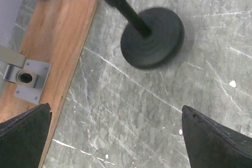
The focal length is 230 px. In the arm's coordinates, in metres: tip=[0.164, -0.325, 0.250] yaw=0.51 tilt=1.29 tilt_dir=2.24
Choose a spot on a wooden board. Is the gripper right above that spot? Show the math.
Wooden board: pixel (59, 45)
Where the gripper would land: (196, 144)
Gap right in the picture ≈ -0.290 m
Gap up in the picture ≈ 0.237 m
Picture right, in the arm's axes = (cos(yaw), sin(yaw)) = (cos(0.51), sin(0.51)) = (0.873, 0.488)
Picture up, in the arm's axes = (-sin(yaw), cos(yaw)) = (-0.488, 0.873)
Move = gap right × picture right + gap up × picture up = -0.290 × (0.873, 0.488) + 0.237 × (-0.488, 0.873) = (-0.369, 0.065) m
Target = tip + move = (0.164, -0.325) + (-0.369, 0.065) = (-0.205, -0.260) m
Length of the move = √((-0.369)² + 0.065²) = 0.375 m
Lined up (within 0.02 m)? 0.375 ≥ 0.02, so no
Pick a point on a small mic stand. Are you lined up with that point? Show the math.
Small mic stand: pixel (151, 45)
Where the gripper would land: (196, 144)
Gap right in the picture ≈ -0.043 m
Gap up in the picture ≈ 0.149 m
Picture right, in the arm's axes = (cos(yaw), sin(yaw)) = (cos(0.51), sin(0.51)) = (0.873, 0.488)
Picture up, in the arm's axes = (-sin(yaw), cos(yaw)) = (-0.488, 0.873)
Move = gap right × picture right + gap up × picture up = -0.043 × (0.873, 0.488) + 0.149 × (-0.488, 0.873) = (-0.110, 0.109) m
Target = tip + move = (0.164, -0.325) + (-0.110, 0.109) = (0.054, -0.216) m
Length of the move = √((-0.110)² + 0.109²) = 0.155 m
Lined up (within 0.02 m)? 0.155 ≥ 0.02, so no
